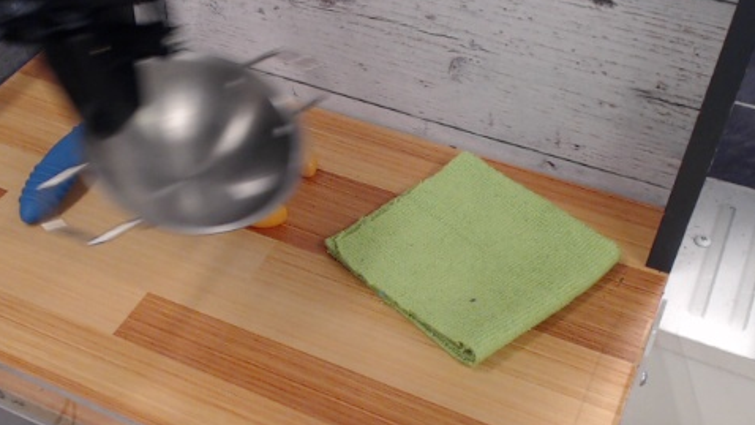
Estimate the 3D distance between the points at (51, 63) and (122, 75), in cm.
3.0
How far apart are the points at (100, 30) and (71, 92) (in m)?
0.04
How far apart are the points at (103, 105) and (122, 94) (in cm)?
1.2
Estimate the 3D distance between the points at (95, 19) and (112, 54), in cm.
1.5
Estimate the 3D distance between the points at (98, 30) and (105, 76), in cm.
2.0
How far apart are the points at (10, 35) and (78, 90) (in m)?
0.04
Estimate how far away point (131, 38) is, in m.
0.39
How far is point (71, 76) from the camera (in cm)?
41.3
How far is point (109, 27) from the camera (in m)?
0.39
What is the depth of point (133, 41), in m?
0.39
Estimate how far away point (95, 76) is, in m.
0.40
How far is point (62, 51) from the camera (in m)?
0.41
